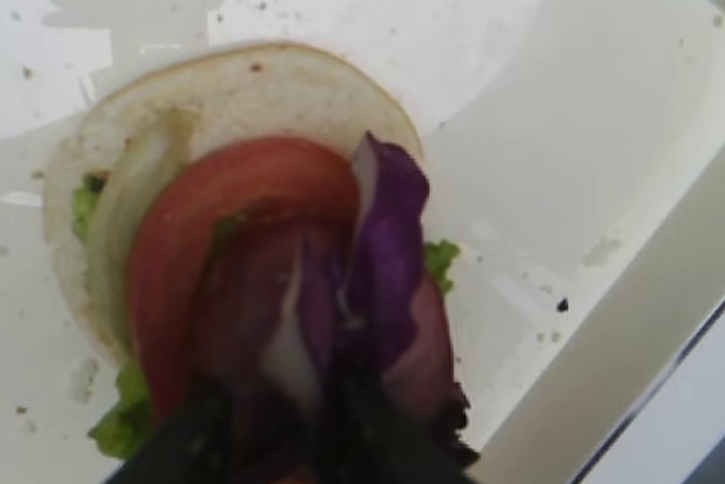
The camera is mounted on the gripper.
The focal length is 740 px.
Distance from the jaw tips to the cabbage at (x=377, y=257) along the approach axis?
1.3 cm.

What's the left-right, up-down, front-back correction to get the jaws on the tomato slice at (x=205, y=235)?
Left: 1.6 cm, up: 2.1 cm, forward: 3.5 cm.

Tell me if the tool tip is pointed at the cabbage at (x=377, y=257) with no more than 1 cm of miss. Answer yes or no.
No.

